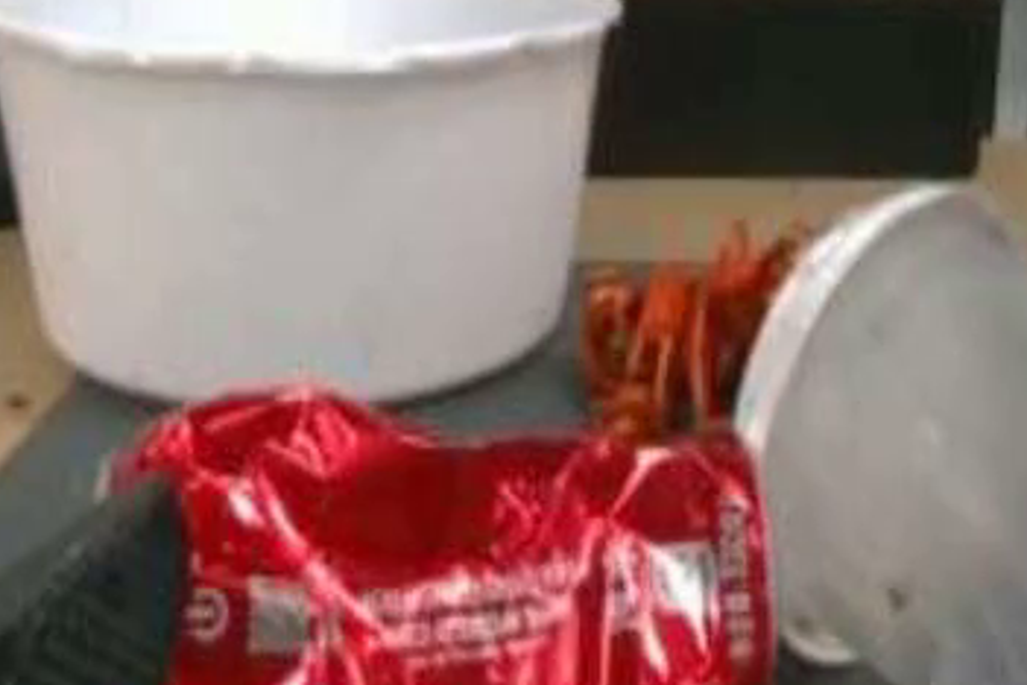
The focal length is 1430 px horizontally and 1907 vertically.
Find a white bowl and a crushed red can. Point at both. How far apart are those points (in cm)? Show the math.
White bowl: pixel (294, 159), depth ≈ 41.4 cm
Crushed red can: pixel (440, 633), depth ≈ 28.2 cm
Offset across the image ≈ 10.3 cm
Depth offset = 41.4 - 28.2 = 13.2 cm
Total distance = √(offset across the image² + depth offset²) = √(10.3² + 13.2²) = 16.7 cm
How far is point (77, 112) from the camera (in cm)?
41.8
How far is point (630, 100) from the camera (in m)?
0.726
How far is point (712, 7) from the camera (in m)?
0.717
